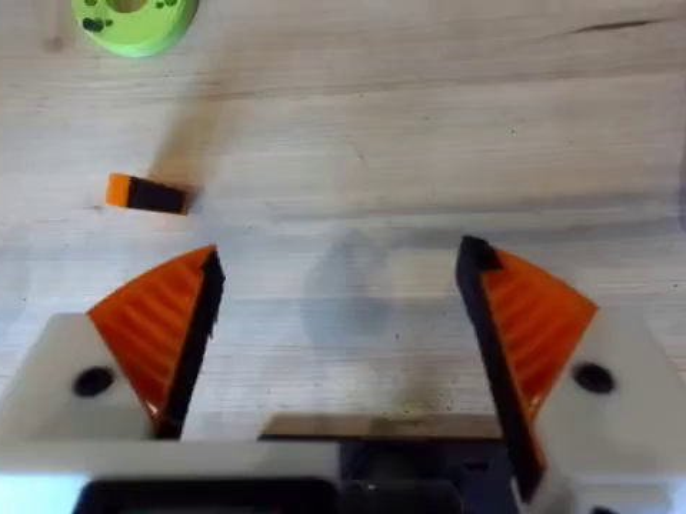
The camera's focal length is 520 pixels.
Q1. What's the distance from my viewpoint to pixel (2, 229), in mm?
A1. ~412 millimetres

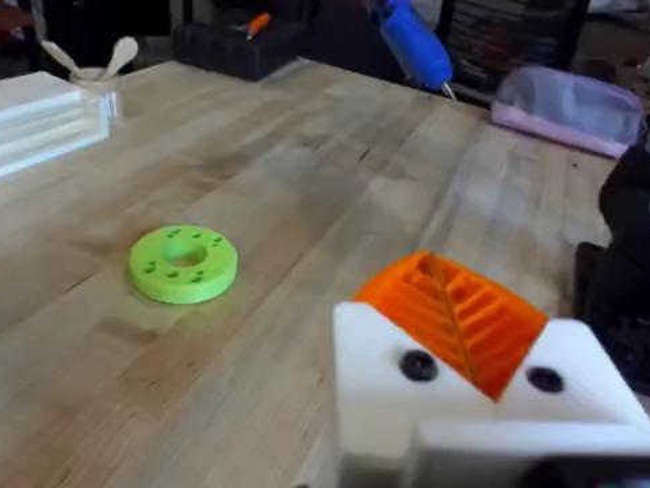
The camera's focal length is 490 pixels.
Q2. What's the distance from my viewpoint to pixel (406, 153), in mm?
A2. ~714 millimetres

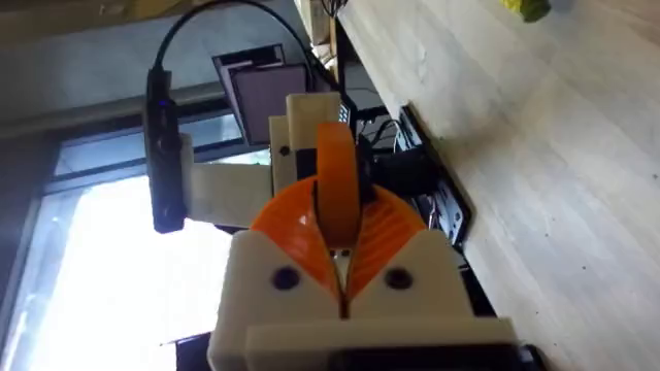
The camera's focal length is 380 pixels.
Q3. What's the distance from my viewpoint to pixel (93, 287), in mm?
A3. ~2247 millimetres

